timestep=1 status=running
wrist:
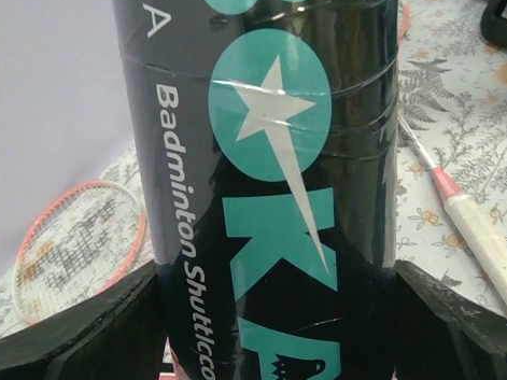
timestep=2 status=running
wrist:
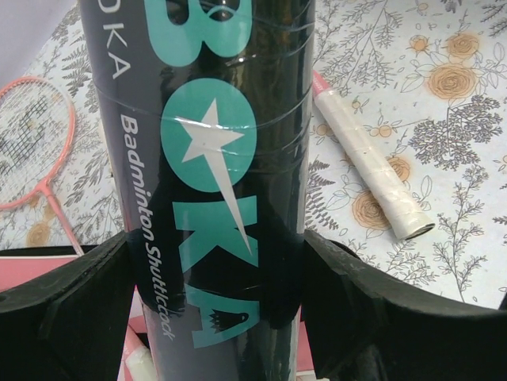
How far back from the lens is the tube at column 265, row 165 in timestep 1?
9.4 centimetres
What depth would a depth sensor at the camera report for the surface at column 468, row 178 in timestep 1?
41.5 centimetres
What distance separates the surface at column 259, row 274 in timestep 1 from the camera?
10.0 centimetres
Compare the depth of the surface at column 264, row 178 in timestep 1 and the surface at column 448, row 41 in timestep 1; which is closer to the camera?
the surface at column 264, row 178 in timestep 1
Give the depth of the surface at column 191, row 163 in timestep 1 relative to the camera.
9.7 centimetres
